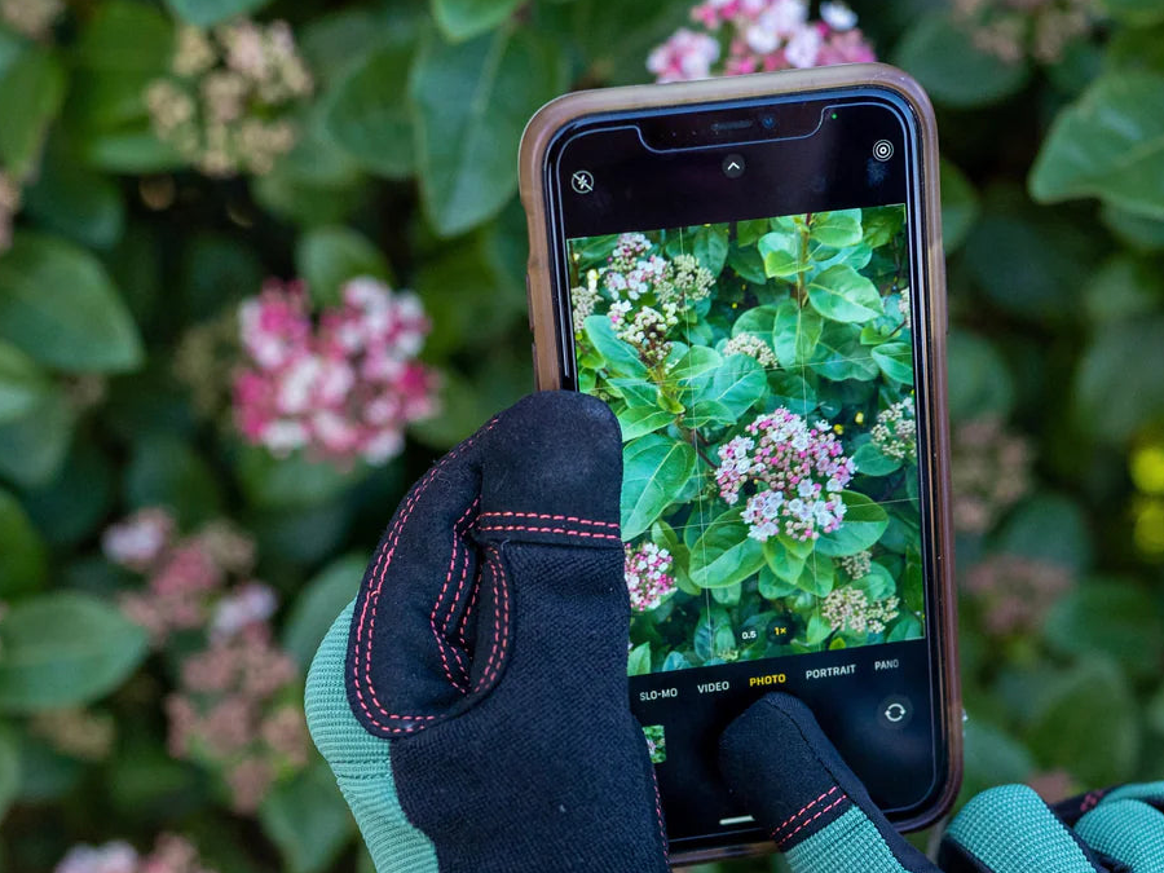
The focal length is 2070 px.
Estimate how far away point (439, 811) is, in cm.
41.4
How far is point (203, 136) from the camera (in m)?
0.53
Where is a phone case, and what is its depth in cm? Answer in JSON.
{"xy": [931, 285], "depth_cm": 44.1}
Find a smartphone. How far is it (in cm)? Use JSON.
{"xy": [763, 414], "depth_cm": 44.7}
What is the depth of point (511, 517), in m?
0.41
